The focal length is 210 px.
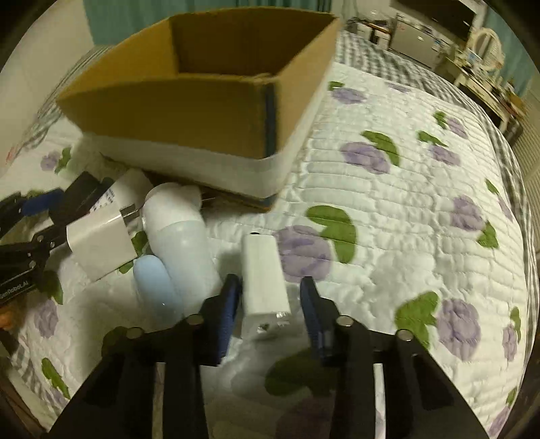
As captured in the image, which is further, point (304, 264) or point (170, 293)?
point (304, 264)

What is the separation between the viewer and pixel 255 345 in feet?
0.344

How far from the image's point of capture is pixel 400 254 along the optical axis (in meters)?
0.132

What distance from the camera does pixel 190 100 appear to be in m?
0.071

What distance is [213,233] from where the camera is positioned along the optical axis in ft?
0.496

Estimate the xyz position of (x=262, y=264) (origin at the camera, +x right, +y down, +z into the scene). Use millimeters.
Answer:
(-4, 21, 113)

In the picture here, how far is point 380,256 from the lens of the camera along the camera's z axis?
0.442ft

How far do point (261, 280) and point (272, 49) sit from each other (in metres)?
0.243

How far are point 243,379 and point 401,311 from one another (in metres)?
0.097

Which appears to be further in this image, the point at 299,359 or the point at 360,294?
the point at 360,294

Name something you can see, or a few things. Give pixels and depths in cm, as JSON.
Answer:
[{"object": "floral quilt", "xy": [405, 202], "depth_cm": 15.0}, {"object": "small white adapter", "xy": [265, 280], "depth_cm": 10.7}]

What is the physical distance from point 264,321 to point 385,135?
0.212 metres

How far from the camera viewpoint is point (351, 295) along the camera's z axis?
124 millimetres

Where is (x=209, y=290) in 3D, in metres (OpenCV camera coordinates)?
(-0.035, 0.037, 0.114)

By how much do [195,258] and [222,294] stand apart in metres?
0.035

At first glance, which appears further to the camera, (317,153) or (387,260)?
(317,153)

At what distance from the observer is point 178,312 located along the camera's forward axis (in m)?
0.107

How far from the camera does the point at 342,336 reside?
0.231 ft
